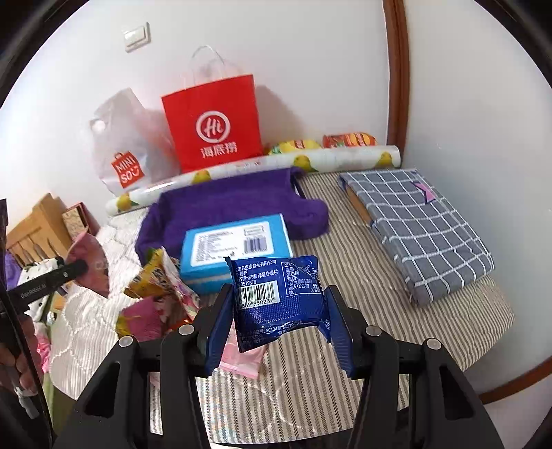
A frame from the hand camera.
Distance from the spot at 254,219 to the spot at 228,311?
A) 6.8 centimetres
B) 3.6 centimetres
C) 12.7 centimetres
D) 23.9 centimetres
D)
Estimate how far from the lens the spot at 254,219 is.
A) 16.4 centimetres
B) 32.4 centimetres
B)
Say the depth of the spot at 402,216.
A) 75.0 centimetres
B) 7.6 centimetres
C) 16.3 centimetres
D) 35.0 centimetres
D)
